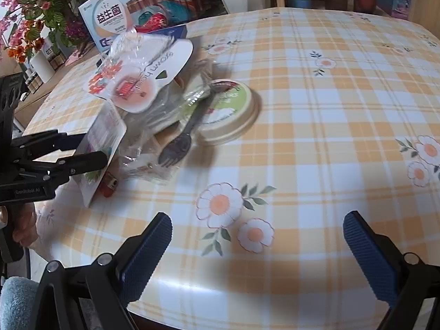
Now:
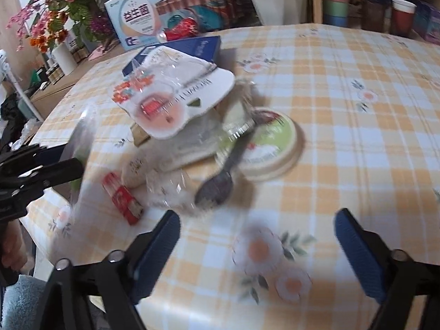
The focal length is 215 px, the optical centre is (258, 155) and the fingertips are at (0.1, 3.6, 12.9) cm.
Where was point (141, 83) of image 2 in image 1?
[112, 71]
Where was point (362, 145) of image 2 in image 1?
[318, 104]
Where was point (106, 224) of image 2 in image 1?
[84, 202]
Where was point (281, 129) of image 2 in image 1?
[237, 95]
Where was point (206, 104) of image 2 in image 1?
[171, 74]
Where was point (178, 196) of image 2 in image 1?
[143, 159]
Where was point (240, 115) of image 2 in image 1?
[199, 84]
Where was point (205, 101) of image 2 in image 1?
[170, 72]
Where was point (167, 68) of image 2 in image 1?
[132, 51]
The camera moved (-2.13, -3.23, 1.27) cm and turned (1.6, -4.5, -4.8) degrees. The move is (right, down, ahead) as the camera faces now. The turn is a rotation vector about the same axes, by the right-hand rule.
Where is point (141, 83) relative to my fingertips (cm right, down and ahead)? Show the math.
In image 1: (112, 71)
Lens distortion: too large to triangulate
Estimated depth ≈ 22.4 cm
Right of the camera ≈ -14.3 cm
Down from the camera ≈ -8.7 cm
Offset = (right, down, depth) - fingertips = (-14.3, -8.7, 22.4) - (0.1, 3.6, 12.9) = (-14.4, -12.3, 9.5) cm
Between the fingers? no
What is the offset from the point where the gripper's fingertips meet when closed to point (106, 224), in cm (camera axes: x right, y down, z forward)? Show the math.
In image 1: (84, 202)
Lens distortion: too large to triangulate
Estimated depth ≈ 18.1 cm
Right of the camera ≈ -16.6 cm
Down from the camera ≈ 7.6 cm
Offset = (right, down, depth) - fingertips = (-16.6, 7.6, 18.1) - (0.1, 3.6, 12.9) = (-16.7, 4.0, 5.2) cm
Between the fingers? no
